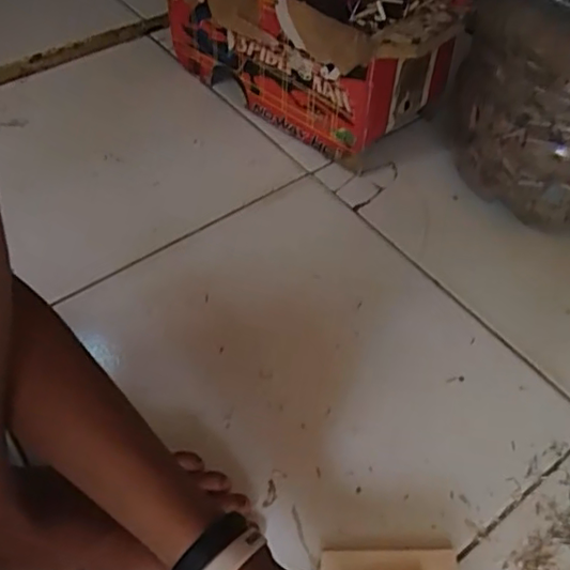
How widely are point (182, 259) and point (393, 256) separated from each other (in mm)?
220

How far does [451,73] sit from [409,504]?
18.84 inches

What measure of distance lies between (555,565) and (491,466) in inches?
3.16

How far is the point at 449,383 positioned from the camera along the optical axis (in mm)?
577

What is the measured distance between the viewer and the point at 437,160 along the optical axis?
0.741 meters

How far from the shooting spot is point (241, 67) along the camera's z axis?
787mm

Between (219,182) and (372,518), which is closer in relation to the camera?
(372,518)

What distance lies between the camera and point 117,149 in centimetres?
77.9

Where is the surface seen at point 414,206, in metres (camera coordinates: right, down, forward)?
(0.145, -0.088, 0.710)

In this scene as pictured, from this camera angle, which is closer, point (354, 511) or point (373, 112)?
point (354, 511)

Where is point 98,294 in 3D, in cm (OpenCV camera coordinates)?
(-18.0, 0.8, 62.8)

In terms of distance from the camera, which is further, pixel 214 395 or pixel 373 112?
pixel 373 112

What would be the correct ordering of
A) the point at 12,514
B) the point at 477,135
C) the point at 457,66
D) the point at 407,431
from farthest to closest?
the point at 457,66 > the point at 477,135 > the point at 407,431 > the point at 12,514

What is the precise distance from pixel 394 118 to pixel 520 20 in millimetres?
182

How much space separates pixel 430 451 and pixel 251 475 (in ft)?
0.485

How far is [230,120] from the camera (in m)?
0.820

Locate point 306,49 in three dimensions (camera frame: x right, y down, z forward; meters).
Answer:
(0.023, -0.255, 0.677)

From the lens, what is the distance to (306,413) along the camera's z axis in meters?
0.560

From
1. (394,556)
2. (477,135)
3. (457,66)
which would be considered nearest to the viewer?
(394,556)

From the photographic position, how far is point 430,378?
58.0 cm

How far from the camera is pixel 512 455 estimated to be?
0.532 meters

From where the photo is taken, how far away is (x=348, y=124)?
27.33 inches

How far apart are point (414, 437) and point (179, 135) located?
1.529 feet
